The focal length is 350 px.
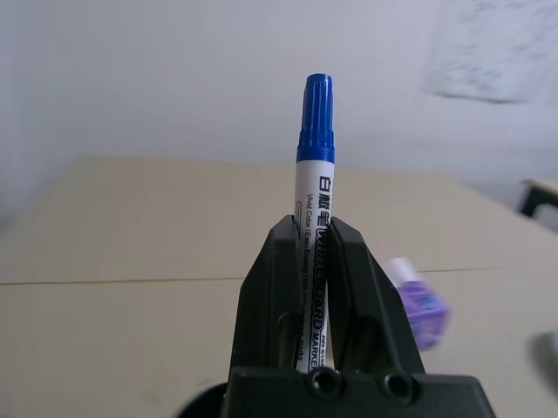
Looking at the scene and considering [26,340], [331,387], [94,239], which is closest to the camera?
[331,387]

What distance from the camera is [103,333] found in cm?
37.5

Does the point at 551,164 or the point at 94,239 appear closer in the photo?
the point at 94,239

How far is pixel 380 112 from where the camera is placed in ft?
3.412

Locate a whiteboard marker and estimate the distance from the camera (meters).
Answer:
(313, 209), 0.123 meters

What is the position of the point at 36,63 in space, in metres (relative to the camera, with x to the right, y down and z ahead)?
(-0.574, -0.353, 0.812)

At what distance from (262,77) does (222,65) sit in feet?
0.359

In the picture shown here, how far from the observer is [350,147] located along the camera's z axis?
107.1cm

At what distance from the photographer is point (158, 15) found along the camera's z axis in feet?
2.697

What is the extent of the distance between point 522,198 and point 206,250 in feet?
4.249

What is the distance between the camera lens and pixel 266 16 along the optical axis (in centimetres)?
86.9

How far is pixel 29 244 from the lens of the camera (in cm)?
50.4

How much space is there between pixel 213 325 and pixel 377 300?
1.157 ft

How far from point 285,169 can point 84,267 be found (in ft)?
1.896

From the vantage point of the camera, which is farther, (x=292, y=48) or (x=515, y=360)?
(x=292, y=48)

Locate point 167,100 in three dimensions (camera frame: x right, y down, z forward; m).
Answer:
(-0.291, -0.293, 0.905)

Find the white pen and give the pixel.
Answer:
(314, 252)

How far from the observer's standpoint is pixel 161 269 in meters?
0.487

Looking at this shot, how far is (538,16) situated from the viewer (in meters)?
1.020
